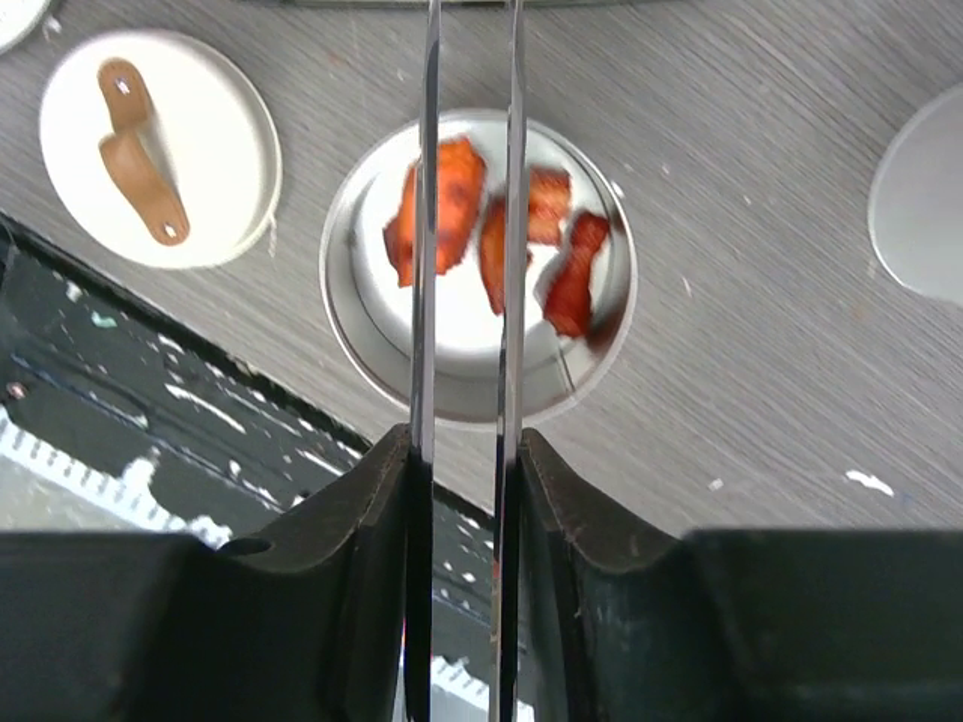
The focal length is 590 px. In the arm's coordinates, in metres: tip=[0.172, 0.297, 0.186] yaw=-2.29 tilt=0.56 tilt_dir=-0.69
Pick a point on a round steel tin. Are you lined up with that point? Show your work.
Round steel tin: at (366, 304)
Where the gripper would land: (478, 302)
Gap right in the picture ≈ -0.060 m
Gap up in the picture ≈ -0.002 m
Picture right, in the arm's axes = (cos(yaw), sin(yaw)) = (cos(-2.29), sin(-2.29)) = (-0.659, -0.752)
Picture up, in the arm's axes = (-sin(yaw), cos(yaw)) = (0.752, -0.659)
Move = gap right × picture right + gap up × picture up = -0.060 × (-0.659, -0.752) + (-0.002) × (0.752, -0.659) = (0.038, 0.046) m
Target = tip + move = (0.172, 0.297) + (0.038, 0.046) = (0.210, 0.343) m
Distance to move = √(0.038² + 0.046²) = 0.060 m
Lined up (within 0.02 m)? 0.060 ≥ 0.02, so no
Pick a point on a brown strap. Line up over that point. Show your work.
Brown strap: at (128, 164)
Where the gripper would land: (478, 302)
Gap right in the picture ≈ -0.151 m
Gap up in the picture ≈ 0.070 m
Picture right, in the arm's axes = (cos(yaw), sin(yaw)) = (cos(-2.29), sin(-2.29)) = (-0.659, -0.752)
Picture up, in the arm's axes = (-sin(yaw), cos(yaw)) = (0.752, -0.659)
Move = gap right × picture right + gap up × picture up = -0.151 × (-0.659, -0.752) + 0.070 × (0.752, -0.659) = (0.152, 0.067) m
Target = tip + move = (0.172, 0.297) + (0.152, 0.067) = (0.324, 0.364) m
Distance to move = √(0.152² + 0.067²) = 0.166 m
Already lined up (within 0.02 m)? 0.166 ≥ 0.02, so no
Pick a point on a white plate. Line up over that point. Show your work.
White plate: at (215, 128)
Where the gripper would land: (478, 302)
Gap right in the picture ≈ -0.119 m
Gap up in the picture ≈ 0.086 m
Picture right, in the arm's axes = (cos(yaw), sin(yaw)) = (cos(-2.29), sin(-2.29)) = (-0.659, -0.752)
Picture up, in the arm's axes = (-sin(yaw), cos(yaw)) = (0.752, -0.659)
Move = gap right × picture right + gap up × picture up = -0.119 × (-0.659, -0.752) + 0.086 × (0.752, -0.659) = (0.143, 0.033) m
Target = tip + move = (0.172, 0.297) + (0.143, 0.033) = (0.315, 0.330) m
Distance to move = √(0.143² + 0.033²) = 0.147 m
Already lined up (within 0.02 m)? 0.147 ≥ 0.02, so no
